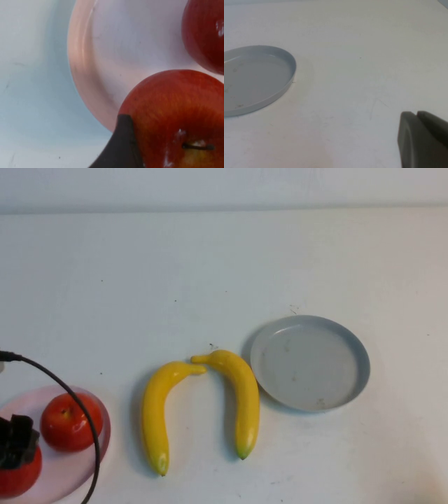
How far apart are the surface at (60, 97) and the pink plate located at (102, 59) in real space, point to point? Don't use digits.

six centimetres

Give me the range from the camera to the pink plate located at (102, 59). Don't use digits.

twenty-two centimetres

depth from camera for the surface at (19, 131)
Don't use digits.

twenty-three centimetres

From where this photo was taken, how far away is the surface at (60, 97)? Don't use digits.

twenty-three centimetres

